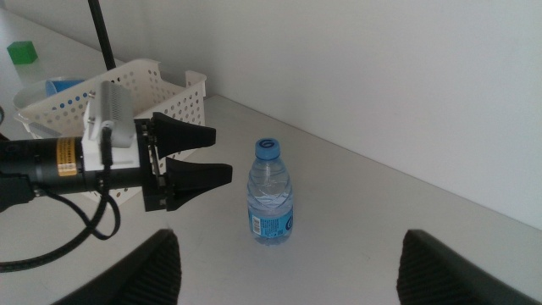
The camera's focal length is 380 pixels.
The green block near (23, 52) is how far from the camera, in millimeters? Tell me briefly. Seen from the camera, the green block near (23, 52) lies at a depth of 1064 mm.
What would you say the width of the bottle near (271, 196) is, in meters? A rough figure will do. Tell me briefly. The bottle near (271, 196) is roughly 0.06 m across.
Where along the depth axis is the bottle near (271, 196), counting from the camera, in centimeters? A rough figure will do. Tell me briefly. In camera coordinates, the bottle near (271, 196) has a depth of 50 cm.
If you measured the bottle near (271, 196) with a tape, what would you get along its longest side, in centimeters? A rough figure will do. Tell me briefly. The true length of the bottle near (271, 196), not its pixel size, is 14 cm.
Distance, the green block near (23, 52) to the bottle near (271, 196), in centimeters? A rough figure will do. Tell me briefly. The green block near (23, 52) and the bottle near (271, 196) sit about 95 cm from each other.
